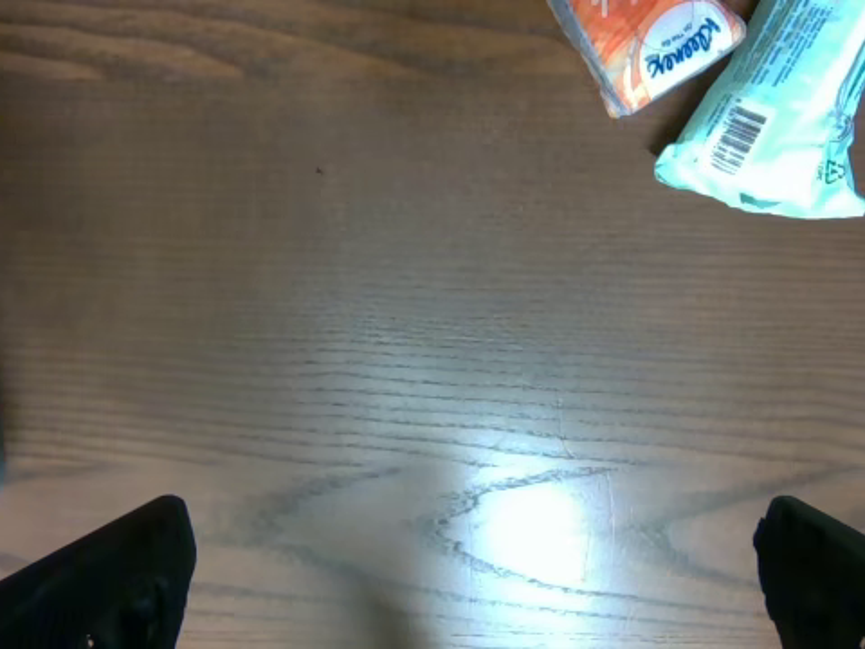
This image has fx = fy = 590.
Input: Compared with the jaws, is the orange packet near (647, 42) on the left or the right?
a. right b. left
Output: a
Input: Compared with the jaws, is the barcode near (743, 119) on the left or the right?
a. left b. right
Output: b
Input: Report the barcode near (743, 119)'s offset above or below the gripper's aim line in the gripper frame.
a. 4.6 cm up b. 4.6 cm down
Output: a
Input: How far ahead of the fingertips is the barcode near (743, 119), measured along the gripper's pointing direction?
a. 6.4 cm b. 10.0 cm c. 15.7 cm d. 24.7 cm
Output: c
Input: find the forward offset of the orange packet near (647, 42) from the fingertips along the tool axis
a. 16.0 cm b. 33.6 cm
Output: a
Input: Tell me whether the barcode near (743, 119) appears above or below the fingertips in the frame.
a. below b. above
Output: b
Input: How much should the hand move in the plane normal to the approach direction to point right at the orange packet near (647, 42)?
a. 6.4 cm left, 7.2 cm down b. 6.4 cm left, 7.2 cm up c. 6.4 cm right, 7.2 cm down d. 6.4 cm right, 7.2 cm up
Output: d
